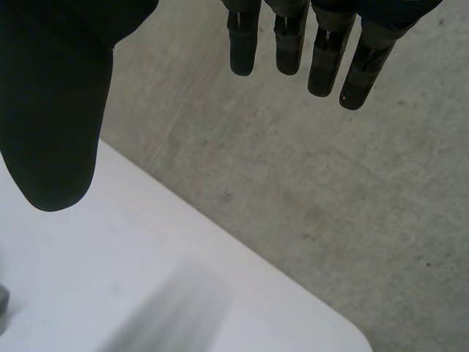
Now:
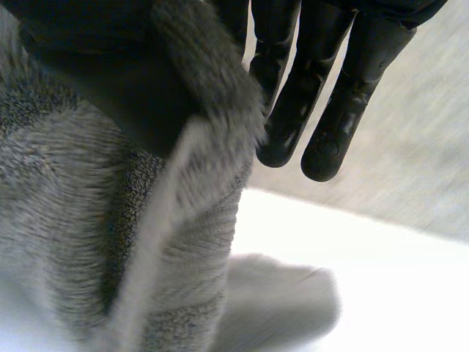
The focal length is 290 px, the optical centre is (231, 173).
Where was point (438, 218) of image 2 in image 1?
[289, 257]
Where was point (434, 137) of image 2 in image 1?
[309, 195]
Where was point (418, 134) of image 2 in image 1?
[299, 188]
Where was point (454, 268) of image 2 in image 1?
[271, 302]
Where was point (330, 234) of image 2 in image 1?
[187, 249]
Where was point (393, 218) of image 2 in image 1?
[258, 246]
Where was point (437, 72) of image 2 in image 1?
[329, 146]
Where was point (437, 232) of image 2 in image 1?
[284, 268]
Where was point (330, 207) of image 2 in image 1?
[214, 220]
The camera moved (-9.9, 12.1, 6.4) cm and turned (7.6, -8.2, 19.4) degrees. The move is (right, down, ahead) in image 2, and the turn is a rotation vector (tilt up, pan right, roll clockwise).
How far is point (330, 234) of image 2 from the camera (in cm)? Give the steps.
Match in image 1: (187, 249)
Lens distortion: small
Without the rotation = (187, 249) rotated by (-7.6, 8.2, -19.4) degrees = (262, 295)
Disparity in x = 262 - 330 = -68 px
Pixels from centre = 262 - 231 = 31 px
Depth = (focal length * move right - pixels from centre * move ahead) / disparity = (290 * (-9.9) - 31 * 6.4) / (-68) = (-2871 - 198.4) / (-68) = -3069.4 / (-68) = 45.1 cm
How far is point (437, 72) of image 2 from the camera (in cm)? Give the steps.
Match in image 1: (329, 146)
Lens distortion: small
Without the rotation = (329, 146) rotated by (-7.6, 8.2, -19.4) degrees = (367, 144)
Disparity in y = 144 - 72 = 72 px
Pixels from centre = 144 - 173 = -29 px
Depth = (focal length * move down - pixels from centre * move ahead) / disparity = (290 * 12.1 - (-29) * 6.4) / 72 = (3509 - (-185.6)) / 72 = 3694.6 / 72 = 51.3 cm
